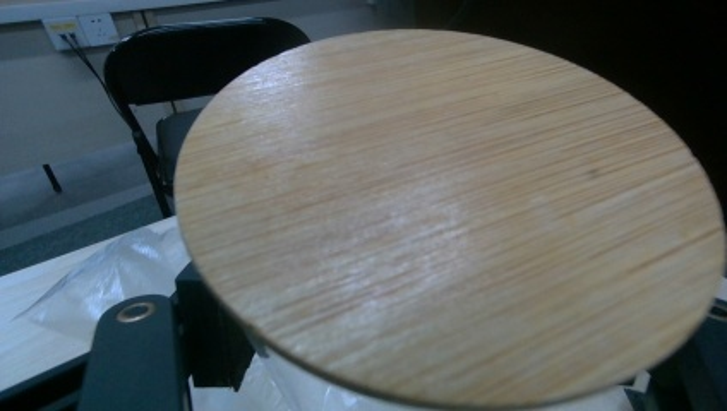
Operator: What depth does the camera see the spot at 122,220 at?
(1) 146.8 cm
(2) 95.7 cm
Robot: 1
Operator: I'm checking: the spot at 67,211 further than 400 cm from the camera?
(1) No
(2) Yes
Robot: 1
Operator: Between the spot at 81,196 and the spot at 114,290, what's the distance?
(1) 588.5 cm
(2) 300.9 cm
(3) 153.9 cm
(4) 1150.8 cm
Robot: 3
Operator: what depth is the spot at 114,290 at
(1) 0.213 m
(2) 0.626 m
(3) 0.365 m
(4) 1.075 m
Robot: 3
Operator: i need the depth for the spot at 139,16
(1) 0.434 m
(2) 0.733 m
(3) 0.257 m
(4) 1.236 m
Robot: 4
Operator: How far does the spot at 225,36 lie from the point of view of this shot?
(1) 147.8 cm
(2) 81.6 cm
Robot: 2
